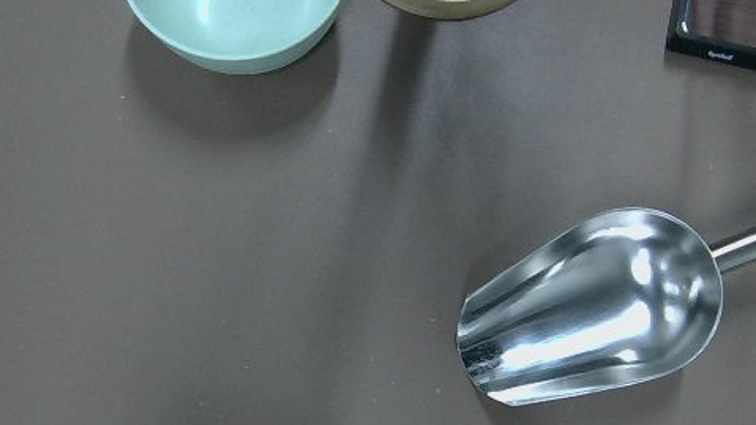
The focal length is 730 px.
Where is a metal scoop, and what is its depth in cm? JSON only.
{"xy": [610, 307], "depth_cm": 41.4}
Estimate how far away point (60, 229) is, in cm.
44.5
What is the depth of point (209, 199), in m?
0.45
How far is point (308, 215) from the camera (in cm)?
45.2
